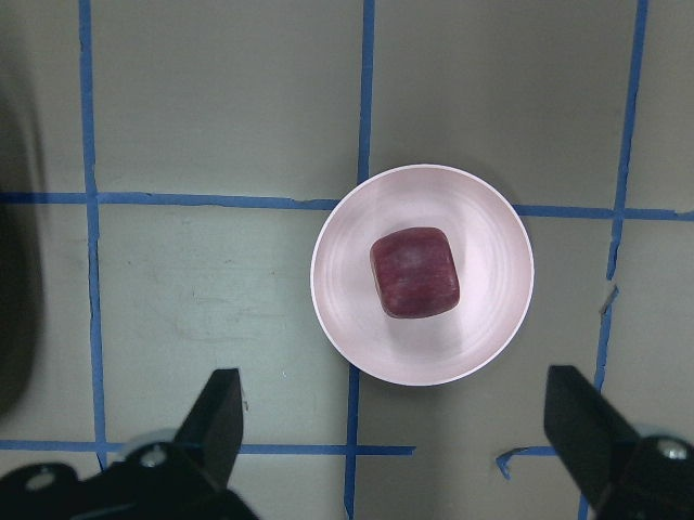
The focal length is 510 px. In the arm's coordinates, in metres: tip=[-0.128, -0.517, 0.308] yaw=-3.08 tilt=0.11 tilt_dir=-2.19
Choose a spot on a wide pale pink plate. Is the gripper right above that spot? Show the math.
Wide pale pink plate: at (437, 349)
Spot straight below the gripper: (354, 260)
Offset right in the picture ≈ 0.076 m
Offset up in the picture ≈ -0.085 m
Picture right, in the arm's axes = (cos(yaw), sin(yaw)) = (cos(-3.08), sin(-3.08)) = (-0.998, -0.062)
Picture up, in the arm's axes = (-sin(yaw), cos(yaw)) = (0.062, -0.998)
Move = offset right · picture right + offset up · picture up = 0.076 · (-0.998, -0.062) + (-0.085) · (0.062, -0.998) = (-0.081, 0.080) m
Target = tip + move = (-0.128, -0.517) + (-0.081, 0.080) = (-0.209, -0.437) m
Distance to move = √((-0.081)² + 0.080²) = 0.114 m
Lined up (within 0.02 m)? 0.114 ≥ 0.02, so no
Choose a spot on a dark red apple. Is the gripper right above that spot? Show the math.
Dark red apple: at (413, 265)
Spot straight below the gripper: (354, 260)
Offset right in the picture ≈ 0.041 m
Offset up in the picture ≈ 0.004 m
Picture right, in the arm's axes = (cos(yaw), sin(yaw)) = (cos(-3.08), sin(-3.08)) = (-0.998, -0.062)
Picture up, in the arm's axes = (-sin(yaw), cos(yaw)) = (0.062, -0.998)
Move = offset right · picture right + offset up · picture up = 0.041 · (-0.998, -0.062) + 0.004 · (0.062, -0.998) = (-0.041, -0.007) m
Target = tip + move = (-0.128, -0.517) + (-0.041, -0.007) = (-0.169, -0.524) m
Distance to move = √((-0.041)² + (-0.007)²) = 0.042 m
Lined up (within 0.02 m)? 0.042 ≥ 0.02, so no
